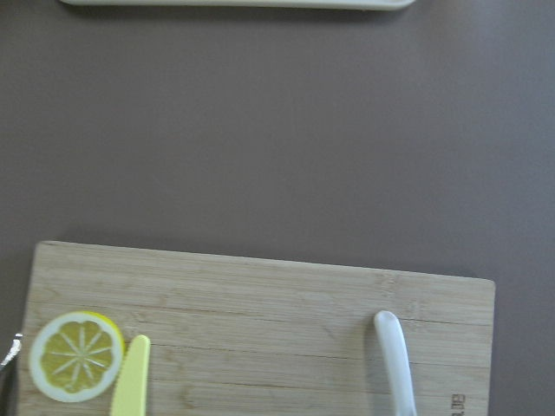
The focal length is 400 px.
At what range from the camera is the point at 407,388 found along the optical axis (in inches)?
10.70

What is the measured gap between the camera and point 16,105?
0.29 metres

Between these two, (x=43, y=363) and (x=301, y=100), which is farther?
(x=301, y=100)

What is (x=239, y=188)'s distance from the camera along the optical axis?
30.3 centimetres

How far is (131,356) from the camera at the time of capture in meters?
0.27

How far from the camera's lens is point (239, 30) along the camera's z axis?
1.033 feet

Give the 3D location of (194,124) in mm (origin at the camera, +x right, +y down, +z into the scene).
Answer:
(-63, -65, 304)

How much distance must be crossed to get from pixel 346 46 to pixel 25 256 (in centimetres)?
28.7

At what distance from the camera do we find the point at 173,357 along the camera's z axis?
0.902ft

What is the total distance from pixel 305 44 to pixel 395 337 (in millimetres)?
231

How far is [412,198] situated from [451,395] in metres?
0.15

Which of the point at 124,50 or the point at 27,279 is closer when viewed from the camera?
the point at 27,279

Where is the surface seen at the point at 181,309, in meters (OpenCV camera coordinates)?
(-0.066, 0.069, 0.279)

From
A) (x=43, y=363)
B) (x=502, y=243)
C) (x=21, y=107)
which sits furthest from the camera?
(x=502, y=243)

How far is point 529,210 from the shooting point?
1.070 feet

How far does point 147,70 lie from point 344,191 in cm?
17.5

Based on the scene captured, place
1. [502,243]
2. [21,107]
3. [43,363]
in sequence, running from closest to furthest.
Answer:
[43,363] < [21,107] < [502,243]

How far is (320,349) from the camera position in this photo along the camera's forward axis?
0.943 feet

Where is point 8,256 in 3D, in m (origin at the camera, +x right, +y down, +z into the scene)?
(-0.188, 0.033, 0.280)

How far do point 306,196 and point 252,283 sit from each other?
7.8cm

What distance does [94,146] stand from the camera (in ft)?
0.97

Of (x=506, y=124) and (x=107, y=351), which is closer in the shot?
(x=107, y=351)

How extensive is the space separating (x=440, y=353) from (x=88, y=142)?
0.30m
